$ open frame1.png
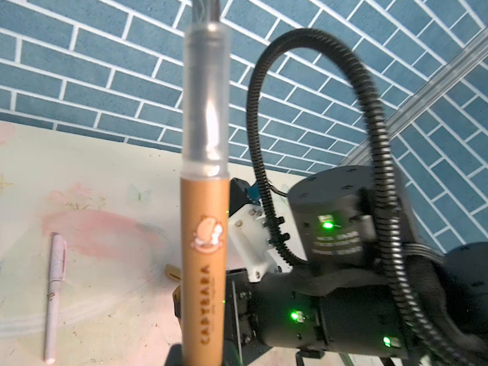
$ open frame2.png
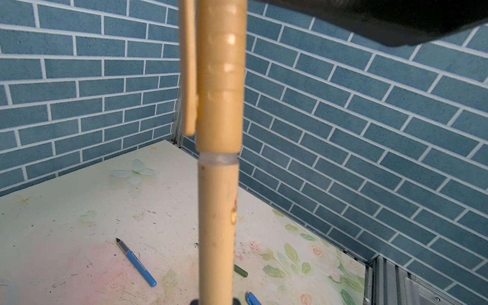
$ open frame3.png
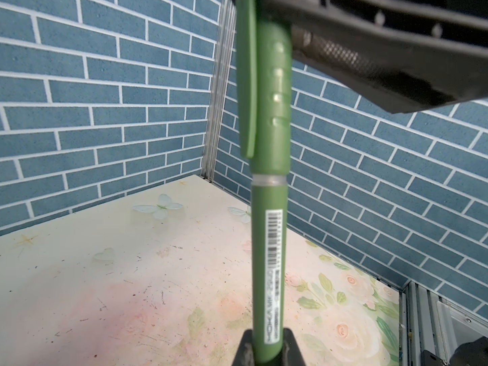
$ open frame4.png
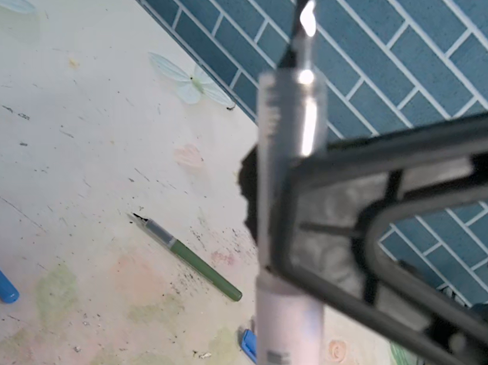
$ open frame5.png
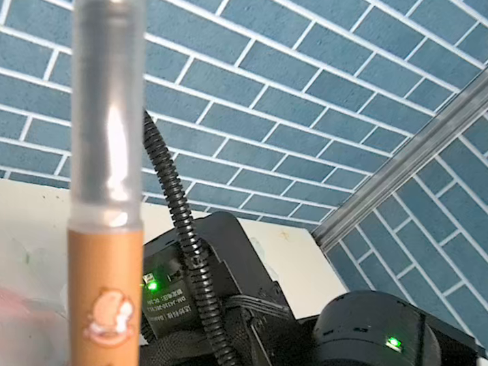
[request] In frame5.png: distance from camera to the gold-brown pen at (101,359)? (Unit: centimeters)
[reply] 6.1
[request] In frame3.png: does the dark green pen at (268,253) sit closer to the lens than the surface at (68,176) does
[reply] yes
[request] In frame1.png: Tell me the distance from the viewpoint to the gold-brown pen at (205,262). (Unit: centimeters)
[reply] 6.6
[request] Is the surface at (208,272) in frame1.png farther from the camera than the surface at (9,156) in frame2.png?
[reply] no
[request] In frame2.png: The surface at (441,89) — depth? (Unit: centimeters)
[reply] 53.7
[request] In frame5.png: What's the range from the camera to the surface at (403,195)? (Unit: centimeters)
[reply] 92.0
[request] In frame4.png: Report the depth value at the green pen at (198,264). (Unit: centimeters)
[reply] 37.3
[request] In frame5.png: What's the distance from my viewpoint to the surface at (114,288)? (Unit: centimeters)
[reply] 6.0
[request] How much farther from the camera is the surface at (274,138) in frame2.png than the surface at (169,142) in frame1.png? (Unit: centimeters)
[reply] 13.2
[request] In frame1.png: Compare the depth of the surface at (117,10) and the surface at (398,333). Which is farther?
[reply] surface at (117,10)
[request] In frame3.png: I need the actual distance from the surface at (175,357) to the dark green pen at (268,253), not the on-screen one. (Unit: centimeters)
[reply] 34.7
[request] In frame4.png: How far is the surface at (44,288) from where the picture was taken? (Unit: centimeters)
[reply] 30.0
